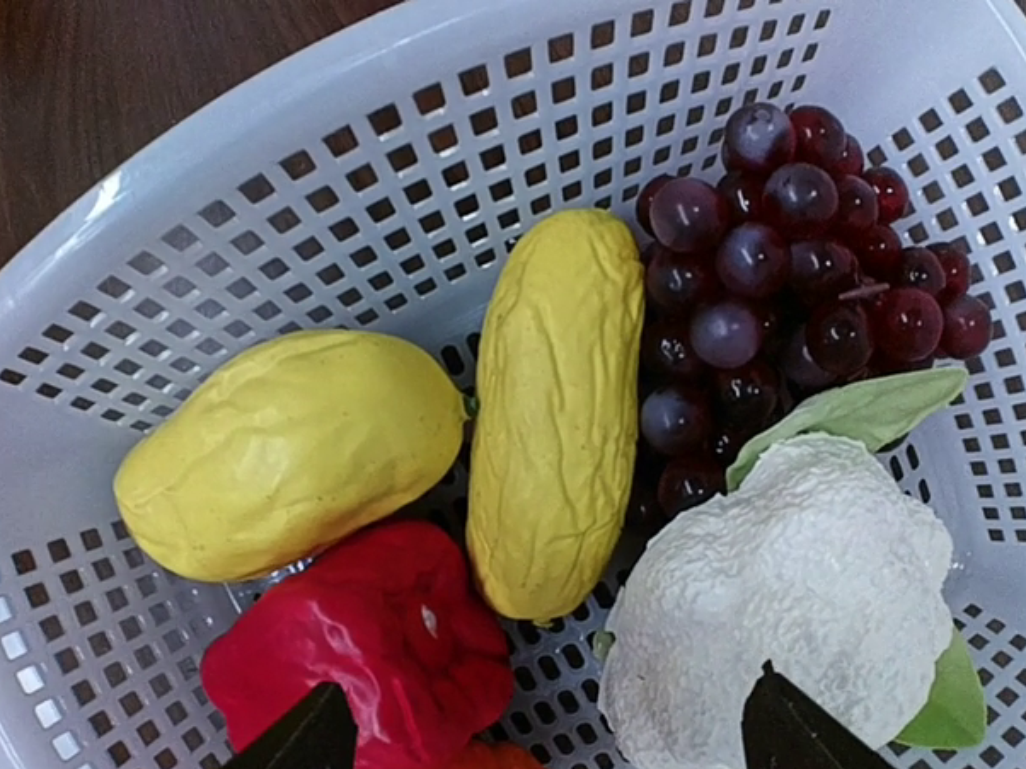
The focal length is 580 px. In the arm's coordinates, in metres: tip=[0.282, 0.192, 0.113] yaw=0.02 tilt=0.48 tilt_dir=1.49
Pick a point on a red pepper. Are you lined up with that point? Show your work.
Red pepper: pixel (384, 621)
Where the gripper would land: (536, 616)
Gap right in the picture ≈ -0.037 m
Gap up in the picture ≈ 0.007 m
Picture right, in the arm's axes = (cos(yaw), sin(yaw)) = (cos(0.02), sin(0.02)) = (1.000, 0.020)
Picture up, in the arm's axes = (-sin(yaw), cos(yaw)) = (-0.020, 1.000)
Move = gap right × picture right + gap up × picture up = -0.037 × (1.000, 0.020) + 0.007 × (-0.020, 1.000) = (-0.037, 0.006) m
New position = tip + move = (0.282, 0.192) + (-0.037, 0.006) = (0.245, 0.198) m
Distance to move = √((-0.037)² + 0.006²) = 0.037 m
Lined up (within 0.02 m)? 0.037 ≥ 0.02, so no
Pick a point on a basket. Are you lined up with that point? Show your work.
Basket: pixel (357, 188)
Where the gripper would land: (536, 616)
Gap right in the picture ≈ -0.040 m
Gap up in the picture ≈ 0.107 m
Picture right, in the arm's axes = (cos(yaw), sin(yaw)) = (cos(0.02), sin(0.02)) = (1.000, 0.020)
Picture up, in the arm's axes = (-sin(yaw), cos(yaw)) = (-0.020, 1.000)
Move = gap right × picture right + gap up × picture up = -0.040 × (1.000, 0.020) + 0.107 × (-0.020, 1.000) = (-0.042, 0.106) m
New position = tip + move = (0.282, 0.192) + (-0.042, 0.106) = (0.240, 0.298) m
Distance to move = √((-0.042)² + 0.106²) = 0.114 m
Lined up (within 0.02 m)? 0.114 ≥ 0.02, so no
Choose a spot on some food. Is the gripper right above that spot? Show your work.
Food: pixel (322, 430)
Where the gripper would land: (536, 616)
Gap right in the picture ≈ -0.051 m
Gap up in the picture ≈ 0.052 m
Picture right, in the arm's axes = (cos(yaw), sin(yaw)) = (cos(0.02), sin(0.02)) = (1.000, 0.020)
Picture up, in the arm's axes = (-sin(yaw), cos(yaw)) = (-0.020, 1.000)
Move = gap right × picture right + gap up × picture up = -0.051 × (1.000, 0.020) + 0.052 × (-0.020, 1.000) = (-0.052, 0.051) m
New position = tip + move = (0.282, 0.192) + (-0.052, 0.051) = (0.230, 0.243) m
Distance to move = √((-0.052)² + 0.051²) = 0.073 m
Lined up (within 0.02 m)? 0.073 ≥ 0.02, so no
